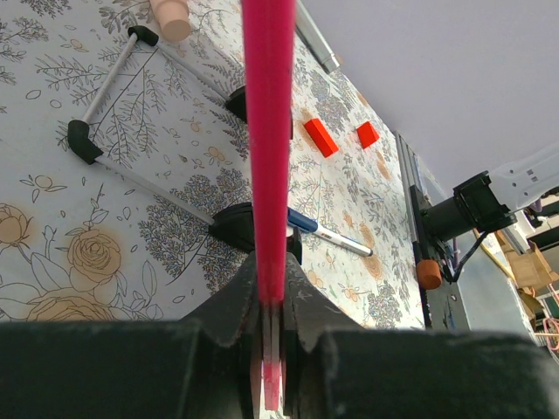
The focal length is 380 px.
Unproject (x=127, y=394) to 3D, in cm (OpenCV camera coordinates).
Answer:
(-1.2, 1.5, 3.0)

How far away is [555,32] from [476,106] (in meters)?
0.179

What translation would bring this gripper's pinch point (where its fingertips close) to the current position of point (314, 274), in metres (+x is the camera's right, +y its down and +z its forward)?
(0.034, 0.036, 0.176)

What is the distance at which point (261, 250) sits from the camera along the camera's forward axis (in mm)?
76

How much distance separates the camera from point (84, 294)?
171mm

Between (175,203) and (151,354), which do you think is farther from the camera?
(175,203)

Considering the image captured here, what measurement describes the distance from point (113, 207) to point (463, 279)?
0.651 metres

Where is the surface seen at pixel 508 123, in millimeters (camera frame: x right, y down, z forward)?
(509, -191, 833)

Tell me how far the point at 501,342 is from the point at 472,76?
2.892 ft

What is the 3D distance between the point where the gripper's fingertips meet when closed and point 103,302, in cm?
8.8

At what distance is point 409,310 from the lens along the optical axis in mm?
436

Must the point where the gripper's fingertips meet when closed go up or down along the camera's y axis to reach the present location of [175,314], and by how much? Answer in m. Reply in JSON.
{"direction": "down", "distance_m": 0.037}

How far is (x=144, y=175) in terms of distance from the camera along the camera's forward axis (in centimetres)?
23.5

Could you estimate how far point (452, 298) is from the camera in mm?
563

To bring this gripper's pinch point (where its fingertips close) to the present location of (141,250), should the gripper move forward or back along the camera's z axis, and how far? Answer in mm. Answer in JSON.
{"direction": "forward", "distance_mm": 58}

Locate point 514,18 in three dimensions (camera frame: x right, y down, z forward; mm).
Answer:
(439, -357, 703)

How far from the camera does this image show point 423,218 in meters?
0.628

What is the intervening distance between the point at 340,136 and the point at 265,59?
53.0 centimetres

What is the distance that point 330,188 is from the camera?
441mm

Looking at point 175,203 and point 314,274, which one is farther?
point 314,274

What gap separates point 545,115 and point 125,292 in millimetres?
938

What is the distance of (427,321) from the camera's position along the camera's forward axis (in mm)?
461

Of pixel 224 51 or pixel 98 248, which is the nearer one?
pixel 98 248

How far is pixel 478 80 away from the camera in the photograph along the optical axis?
0.782 meters

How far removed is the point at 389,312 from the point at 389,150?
42.5cm

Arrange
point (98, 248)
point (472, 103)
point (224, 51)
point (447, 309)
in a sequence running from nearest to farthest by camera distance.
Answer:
point (98, 248), point (224, 51), point (447, 309), point (472, 103)

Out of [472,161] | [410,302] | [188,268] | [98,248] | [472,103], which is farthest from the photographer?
[472,161]
